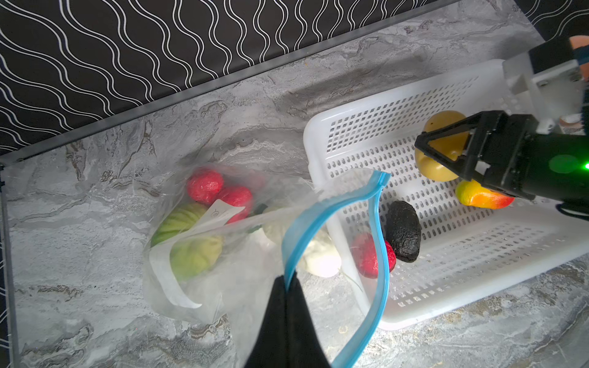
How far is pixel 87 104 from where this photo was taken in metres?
0.383

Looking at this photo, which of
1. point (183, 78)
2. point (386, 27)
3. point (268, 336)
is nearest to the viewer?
point (268, 336)

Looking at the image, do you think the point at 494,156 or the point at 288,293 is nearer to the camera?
the point at 288,293

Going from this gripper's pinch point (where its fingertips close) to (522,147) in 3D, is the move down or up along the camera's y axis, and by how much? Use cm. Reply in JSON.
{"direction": "up", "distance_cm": 7.2}

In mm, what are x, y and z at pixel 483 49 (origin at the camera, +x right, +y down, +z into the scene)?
(421, -248, 445)

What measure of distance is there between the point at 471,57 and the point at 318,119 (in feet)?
1.364

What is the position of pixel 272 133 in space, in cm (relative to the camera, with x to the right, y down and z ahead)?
(-3.3, -6.9, 39.5)

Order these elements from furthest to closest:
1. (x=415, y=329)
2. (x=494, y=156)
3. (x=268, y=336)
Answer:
(x=415, y=329)
(x=494, y=156)
(x=268, y=336)

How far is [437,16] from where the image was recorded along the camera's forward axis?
1.522 feet

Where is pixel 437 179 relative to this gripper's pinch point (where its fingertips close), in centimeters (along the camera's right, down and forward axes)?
(20.3, -4.1, 18.7)

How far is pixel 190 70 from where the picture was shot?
1.344 feet

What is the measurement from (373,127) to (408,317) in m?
0.253

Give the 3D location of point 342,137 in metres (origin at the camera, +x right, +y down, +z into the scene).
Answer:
(0.088, -0.054, 0.344)

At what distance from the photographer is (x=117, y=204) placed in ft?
1.187

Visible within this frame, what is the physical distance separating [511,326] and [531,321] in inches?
1.35

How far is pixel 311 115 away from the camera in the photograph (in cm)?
40.5

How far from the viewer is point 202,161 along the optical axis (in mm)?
381

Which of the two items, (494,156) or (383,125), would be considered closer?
(494,156)

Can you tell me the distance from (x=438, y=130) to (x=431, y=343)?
12.08 inches

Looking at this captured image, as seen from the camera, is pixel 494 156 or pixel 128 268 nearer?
pixel 494 156

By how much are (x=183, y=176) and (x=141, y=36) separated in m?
0.217

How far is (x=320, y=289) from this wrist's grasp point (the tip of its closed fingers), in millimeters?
278

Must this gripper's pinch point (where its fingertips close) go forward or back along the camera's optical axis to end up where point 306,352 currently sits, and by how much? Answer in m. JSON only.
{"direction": "back", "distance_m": 0.036}

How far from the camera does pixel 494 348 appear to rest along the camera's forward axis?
0.319 metres

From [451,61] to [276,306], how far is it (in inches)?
22.41

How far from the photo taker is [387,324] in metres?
0.232

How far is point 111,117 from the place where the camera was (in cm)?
41.9
